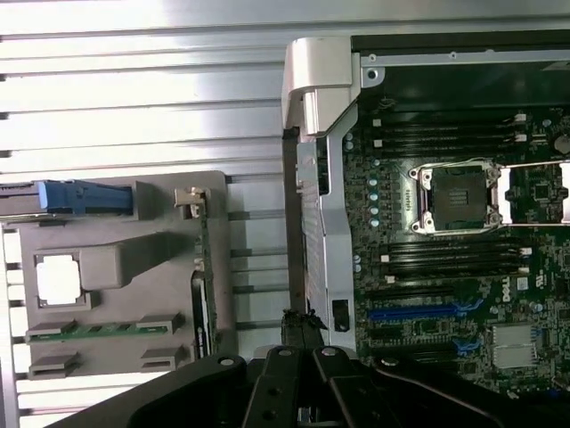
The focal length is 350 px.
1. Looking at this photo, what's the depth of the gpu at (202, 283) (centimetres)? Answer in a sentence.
The gpu at (202, 283) sits about 29.7cm away.
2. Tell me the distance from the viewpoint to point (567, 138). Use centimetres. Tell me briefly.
36.0cm, roughly.
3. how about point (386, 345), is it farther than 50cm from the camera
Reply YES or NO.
NO
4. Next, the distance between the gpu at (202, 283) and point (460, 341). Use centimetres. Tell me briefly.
Roughly 27.5cm.
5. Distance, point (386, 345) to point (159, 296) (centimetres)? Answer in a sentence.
It's about 24.5cm.
